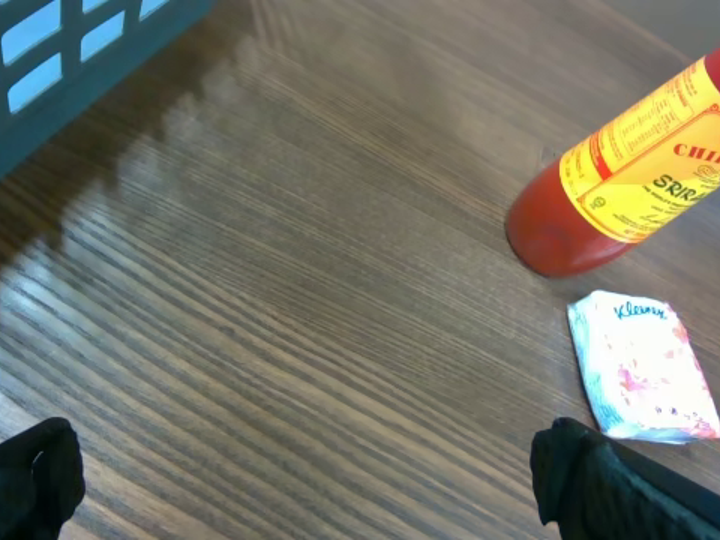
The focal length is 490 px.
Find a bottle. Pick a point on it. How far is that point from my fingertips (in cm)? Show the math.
Where the fingertips would meet: at (311, 443), depth ≈ 9.5 cm
Bottle: at (711, 120), depth ≈ 19.1 cm
Ahead = object depth − fingertip depth = 19.1 − 9.5 = 9.6 cm
Right of the fingertips ≈ 15.8 cm
Down from the fingertips ≈ -9.4 cm
Total distance = √(ahead² + right² + down²) = √(9.6² + 15.8² + (-9.4)²) = 20.7 cm
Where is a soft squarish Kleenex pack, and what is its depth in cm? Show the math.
Location: (648, 392)
Edges: (615, 294), (664, 442)
Apparent size = √((664 − 615)² + (442 − 294)²) = 156 px
Physical size ≈ 7.6 cm
Distance from the camera = focal length × physical size / apparent size = 490 × 7.6 / 156 = 23.9 cm
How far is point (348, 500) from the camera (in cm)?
19.0
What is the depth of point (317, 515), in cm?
18.4
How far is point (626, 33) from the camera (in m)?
0.490
